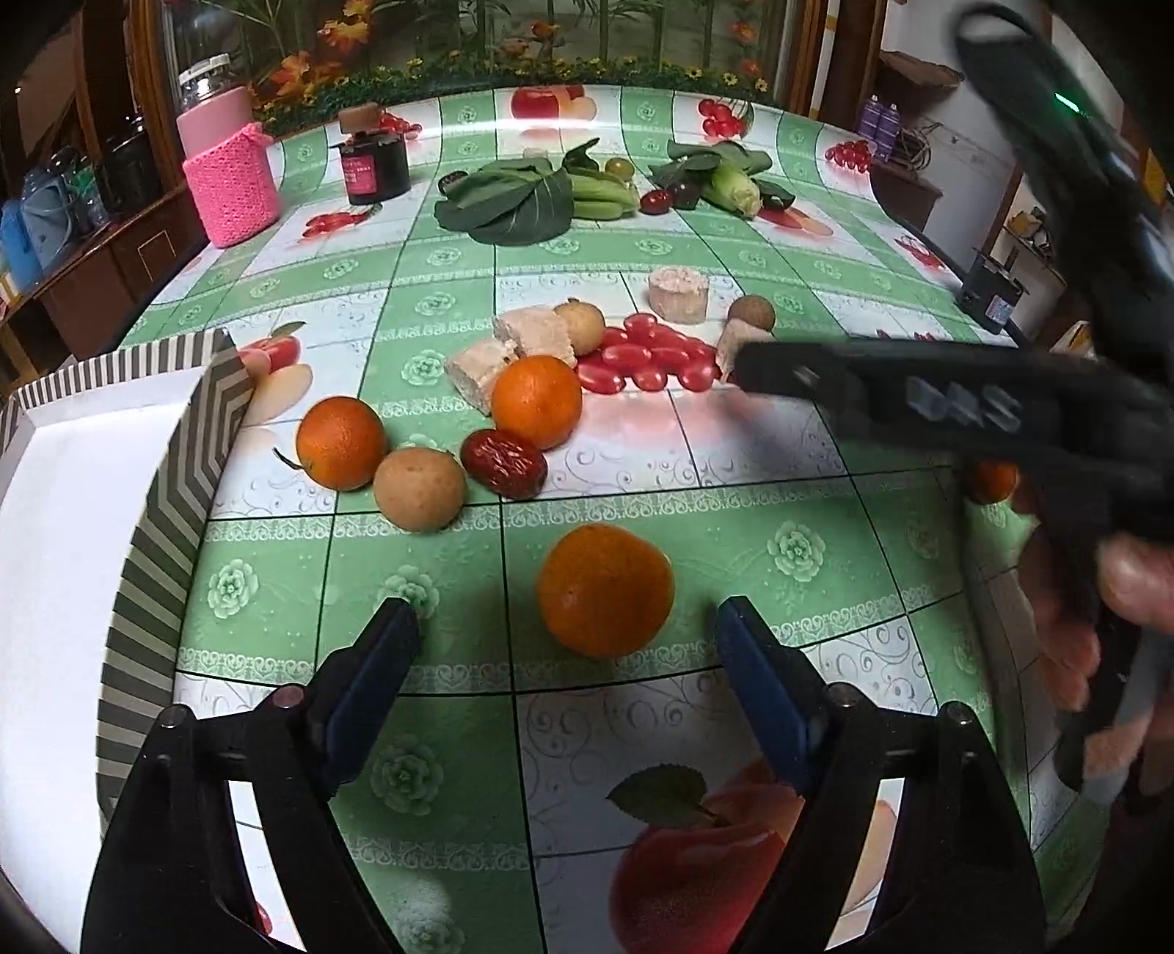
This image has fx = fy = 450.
If the dark jar at 376,164 were in the middle of the frame, which direction, left or right, would the camera turn to put the lone orange at 606,589 there instead? Answer in JSON.
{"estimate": "right"}

If you flipped this picture across its horizontal axis, on which side of the dark jar at 376,164 would the lone orange at 606,589 be: left or right? Answer in JSON.
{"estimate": "right"}

Measuring distance in pixels from the image's bottom edge, which of the dark jar at 376,164 or the brown round fruit at 419,490 is closer? Answer in JSON.
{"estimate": "the brown round fruit"}

Would an on-camera flash light the brown round fruit at 419,490 less strongly than the dark jar at 376,164? Answer in JSON.
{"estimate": "no"}

